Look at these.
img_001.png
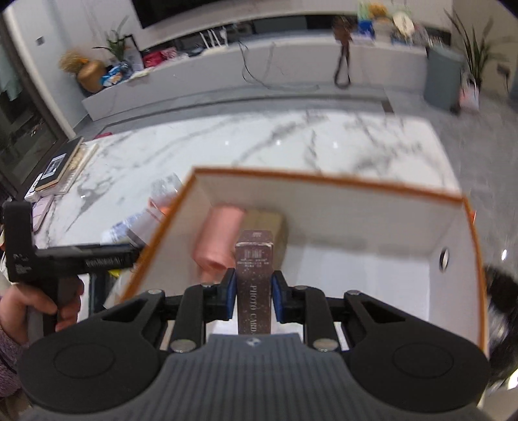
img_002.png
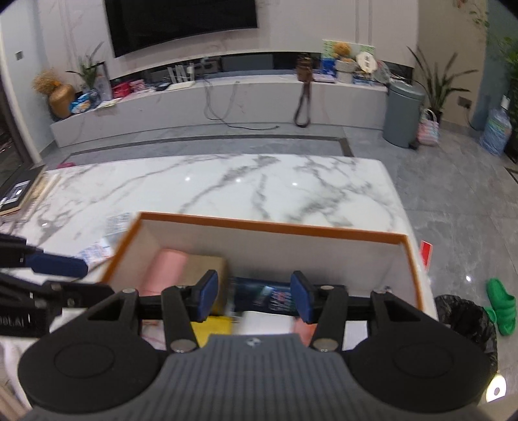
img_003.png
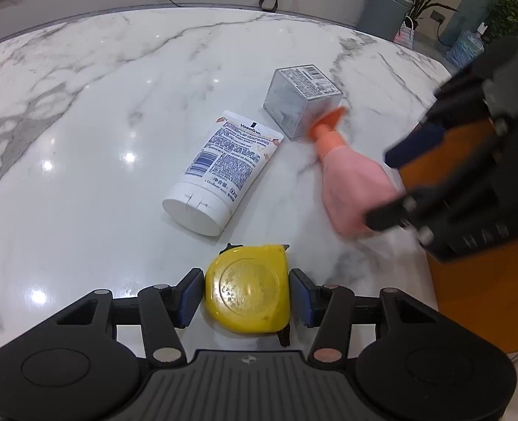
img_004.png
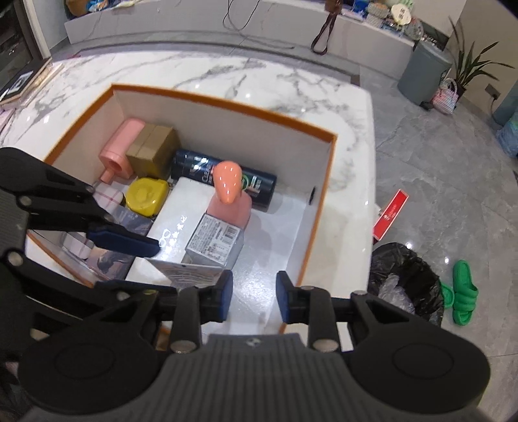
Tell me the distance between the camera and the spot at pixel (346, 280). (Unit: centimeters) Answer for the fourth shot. I'd estimate 27.2 centimeters.
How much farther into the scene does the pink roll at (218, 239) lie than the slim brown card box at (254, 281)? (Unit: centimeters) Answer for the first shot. About 13.4 centimeters further away.
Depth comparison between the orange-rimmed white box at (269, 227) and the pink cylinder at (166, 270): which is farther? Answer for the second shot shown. Looks like the pink cylinder.
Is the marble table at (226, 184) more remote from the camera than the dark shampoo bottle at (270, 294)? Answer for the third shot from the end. yes
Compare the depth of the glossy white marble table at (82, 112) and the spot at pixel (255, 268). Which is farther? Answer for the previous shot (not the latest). The glossy white marble table at (82, 112) sits farther back.
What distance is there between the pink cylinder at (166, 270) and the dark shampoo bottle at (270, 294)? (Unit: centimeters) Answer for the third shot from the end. 12.3 centimeters
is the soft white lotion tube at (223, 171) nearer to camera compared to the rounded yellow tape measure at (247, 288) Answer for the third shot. no
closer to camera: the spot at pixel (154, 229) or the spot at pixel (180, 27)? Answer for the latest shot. Going with the spot at pixel (154, 229).
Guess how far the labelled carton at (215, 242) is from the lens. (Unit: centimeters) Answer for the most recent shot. Somewhere near 23.3 centimeters.
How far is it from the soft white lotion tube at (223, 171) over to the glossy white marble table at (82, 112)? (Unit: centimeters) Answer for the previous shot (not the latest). About 15.9 centimeters, straight-line.
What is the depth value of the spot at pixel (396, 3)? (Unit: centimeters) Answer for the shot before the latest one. 104.9 centimeters or so.
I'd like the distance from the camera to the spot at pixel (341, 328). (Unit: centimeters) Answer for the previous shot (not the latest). 7.3 centimeters, roughly.
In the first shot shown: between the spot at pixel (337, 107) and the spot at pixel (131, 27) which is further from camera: The more distant is the spot at pixel (131, 27).
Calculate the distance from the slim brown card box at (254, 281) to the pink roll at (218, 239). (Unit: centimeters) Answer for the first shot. 14.0 centimeters or so.
